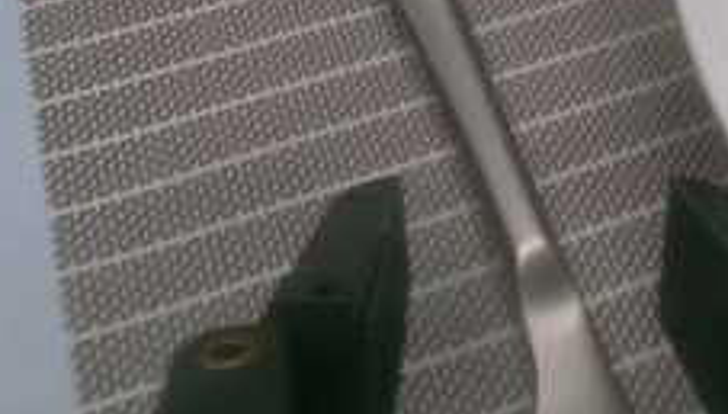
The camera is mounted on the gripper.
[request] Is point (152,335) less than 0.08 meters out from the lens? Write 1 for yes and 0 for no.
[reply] 0
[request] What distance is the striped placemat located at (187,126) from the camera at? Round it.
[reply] 0.15 meters
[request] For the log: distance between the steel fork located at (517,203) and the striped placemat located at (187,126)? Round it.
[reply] 0.07 meters
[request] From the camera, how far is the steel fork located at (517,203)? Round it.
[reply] 0.13 meters
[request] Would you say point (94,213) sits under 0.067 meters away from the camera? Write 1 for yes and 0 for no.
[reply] 0
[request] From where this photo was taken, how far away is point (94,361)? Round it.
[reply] 0.13 meters
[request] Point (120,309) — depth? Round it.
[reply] 0.14 meters
